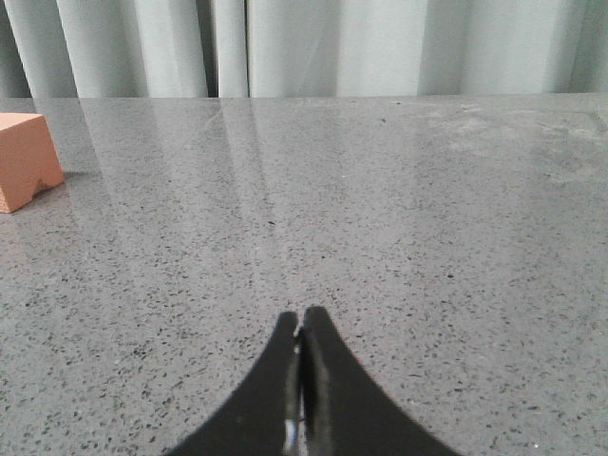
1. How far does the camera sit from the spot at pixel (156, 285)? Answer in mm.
269
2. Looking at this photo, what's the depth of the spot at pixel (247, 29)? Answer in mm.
616
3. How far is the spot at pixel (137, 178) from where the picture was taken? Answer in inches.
16.2
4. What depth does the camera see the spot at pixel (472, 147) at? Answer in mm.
446
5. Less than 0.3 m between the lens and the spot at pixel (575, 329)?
Yep
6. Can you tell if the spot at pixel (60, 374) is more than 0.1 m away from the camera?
Yep
